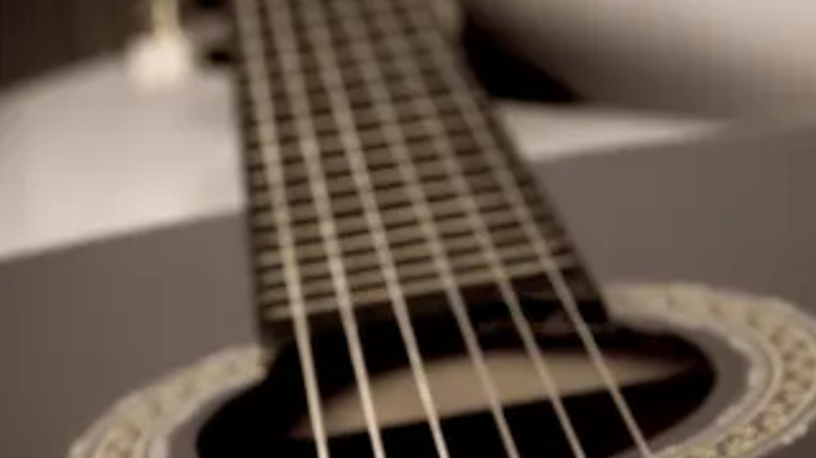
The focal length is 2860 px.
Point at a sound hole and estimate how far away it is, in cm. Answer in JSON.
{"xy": [464, 410], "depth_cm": 50.7}
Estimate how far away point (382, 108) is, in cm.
62.8
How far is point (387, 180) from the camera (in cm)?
59.3
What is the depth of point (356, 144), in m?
0.610
